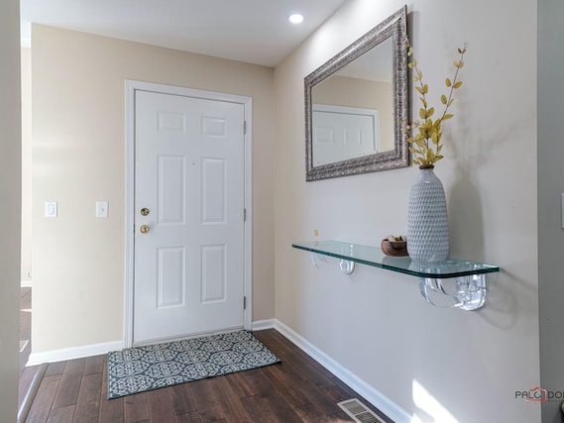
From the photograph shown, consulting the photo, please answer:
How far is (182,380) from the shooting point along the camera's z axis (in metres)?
2.28

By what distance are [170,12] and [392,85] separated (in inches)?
62.1

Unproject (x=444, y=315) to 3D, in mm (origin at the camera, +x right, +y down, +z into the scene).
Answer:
(722, 462, 1549)

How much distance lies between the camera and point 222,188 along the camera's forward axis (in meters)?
3.14

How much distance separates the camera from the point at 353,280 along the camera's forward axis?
2.19m

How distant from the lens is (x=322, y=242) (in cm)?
241

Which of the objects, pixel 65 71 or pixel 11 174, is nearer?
pixel 11 174

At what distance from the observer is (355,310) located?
2166 mm

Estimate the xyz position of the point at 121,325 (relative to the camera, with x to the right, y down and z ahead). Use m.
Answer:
(-1.25, 0.89, 2.82)

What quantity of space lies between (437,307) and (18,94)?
2.05 meters

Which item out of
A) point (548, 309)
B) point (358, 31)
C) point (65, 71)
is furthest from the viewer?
point (65, 71)

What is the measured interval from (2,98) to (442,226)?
5.55ft

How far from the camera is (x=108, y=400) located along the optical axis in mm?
2075

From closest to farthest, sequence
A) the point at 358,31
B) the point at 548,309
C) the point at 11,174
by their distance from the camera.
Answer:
the point at 548,309
the point at 11,174
the point at 358,31

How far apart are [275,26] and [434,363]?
236cm

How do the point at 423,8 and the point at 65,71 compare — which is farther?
the point at 65,71

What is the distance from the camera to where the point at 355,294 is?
2168mm

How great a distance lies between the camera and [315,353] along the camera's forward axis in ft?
8.47

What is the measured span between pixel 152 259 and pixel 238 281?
0.76 metres

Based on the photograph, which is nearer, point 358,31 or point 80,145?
point 358,31

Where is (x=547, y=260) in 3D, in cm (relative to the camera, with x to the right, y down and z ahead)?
(92, 17, 119)

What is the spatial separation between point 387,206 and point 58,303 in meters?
2.42

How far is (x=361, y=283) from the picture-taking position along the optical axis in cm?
211
